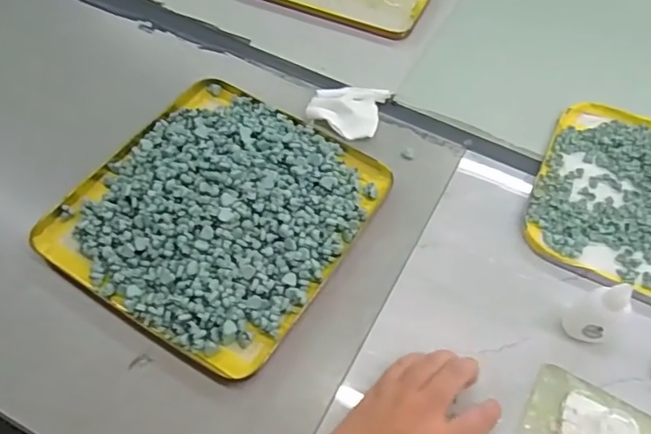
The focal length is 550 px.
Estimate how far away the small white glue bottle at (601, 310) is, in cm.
43.1
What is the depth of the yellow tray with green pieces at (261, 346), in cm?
49.4
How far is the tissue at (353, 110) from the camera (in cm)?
57.8
